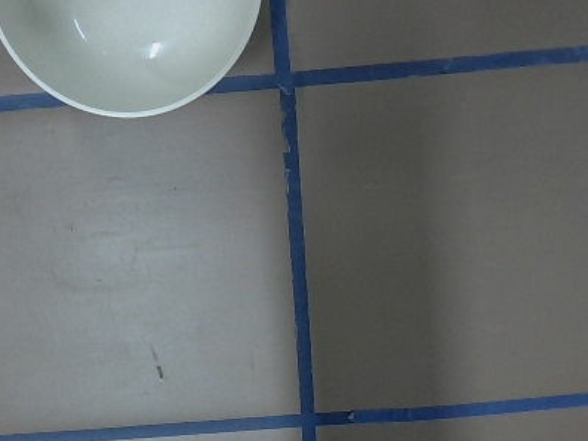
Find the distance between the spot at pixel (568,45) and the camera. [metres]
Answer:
0.453
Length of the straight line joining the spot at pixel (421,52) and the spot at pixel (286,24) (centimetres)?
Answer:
8.8
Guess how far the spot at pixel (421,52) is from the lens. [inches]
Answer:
17.6
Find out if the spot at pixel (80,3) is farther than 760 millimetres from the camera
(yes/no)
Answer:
no
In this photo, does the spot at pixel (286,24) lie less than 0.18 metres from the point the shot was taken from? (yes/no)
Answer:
no
